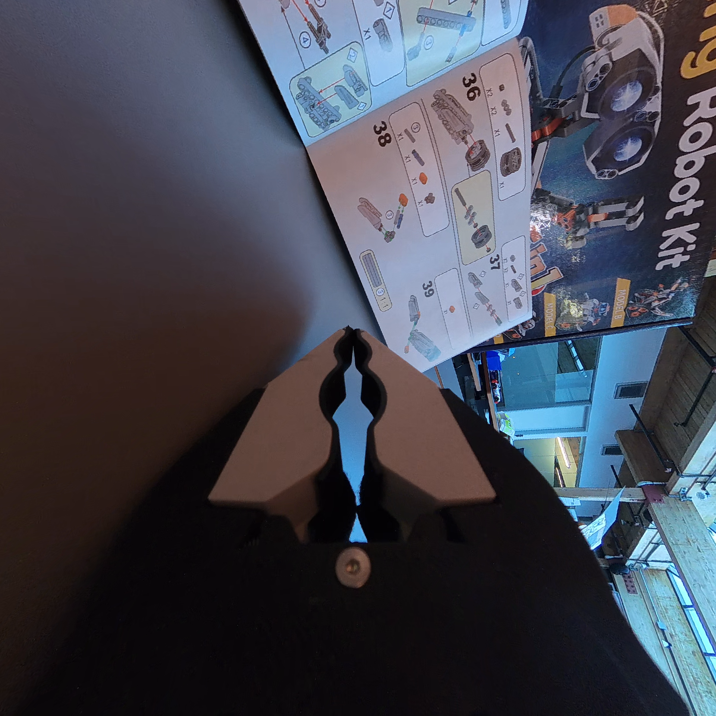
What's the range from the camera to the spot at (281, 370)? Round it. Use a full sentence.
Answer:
The depth of the spot at (281, 370) is 12 centimeters.
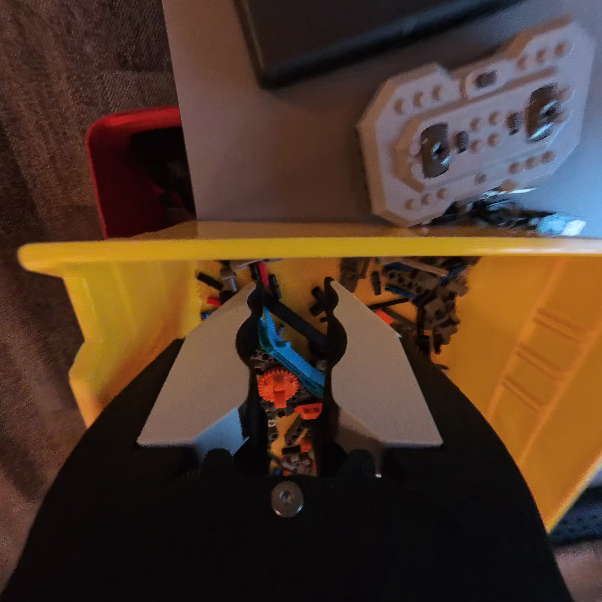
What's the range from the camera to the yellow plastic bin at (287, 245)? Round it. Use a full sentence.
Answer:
The depth of the yellow plastic bin at (287, 245) is 7 centimeters.
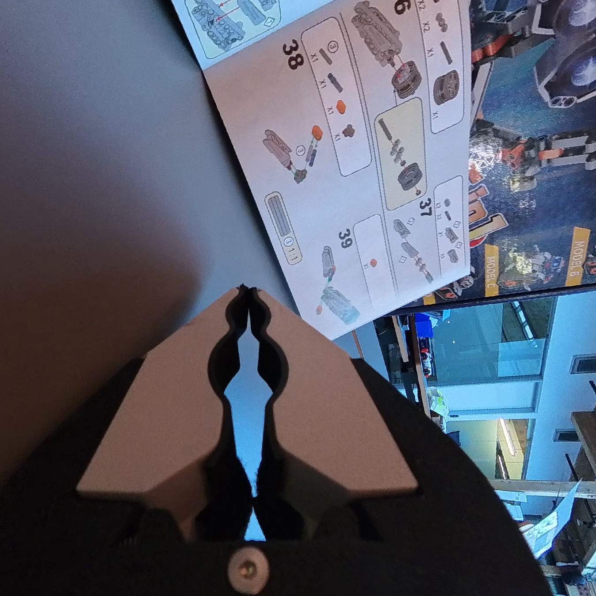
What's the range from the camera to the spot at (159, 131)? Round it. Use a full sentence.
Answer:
The depth of the spot at (159, 131) is 13 centimeters.
